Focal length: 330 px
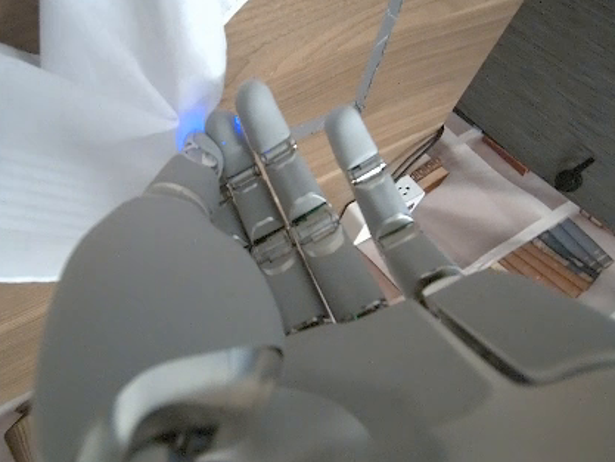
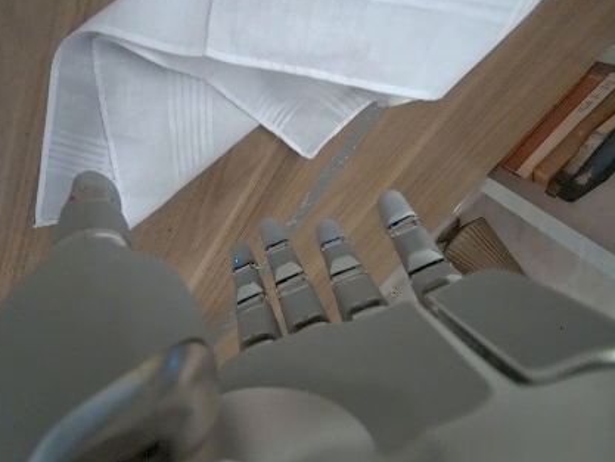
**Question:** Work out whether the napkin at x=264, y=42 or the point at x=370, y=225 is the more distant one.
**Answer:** That's the point at x=370, y=225.

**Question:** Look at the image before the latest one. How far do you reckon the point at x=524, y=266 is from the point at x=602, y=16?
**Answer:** I get 116.7 centimeters.

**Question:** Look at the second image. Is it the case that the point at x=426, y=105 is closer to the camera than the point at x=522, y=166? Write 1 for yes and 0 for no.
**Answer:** 1

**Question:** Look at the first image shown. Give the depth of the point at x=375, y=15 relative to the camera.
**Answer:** Roughly 29.9 centimeters from the viewpoint.

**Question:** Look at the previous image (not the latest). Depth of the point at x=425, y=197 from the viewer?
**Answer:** Maybe 67.2 centimeters.

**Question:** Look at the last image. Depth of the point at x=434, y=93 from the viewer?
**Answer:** Looks like 19.7 centimeters.

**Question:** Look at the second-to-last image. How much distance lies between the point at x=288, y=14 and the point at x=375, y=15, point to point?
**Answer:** They're about 9.3 centimeters apart.

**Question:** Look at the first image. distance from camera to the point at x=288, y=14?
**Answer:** Roughly 24.1 centimeters.

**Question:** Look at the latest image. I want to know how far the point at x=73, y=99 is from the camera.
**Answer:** The depth is 17.5 centimeters.

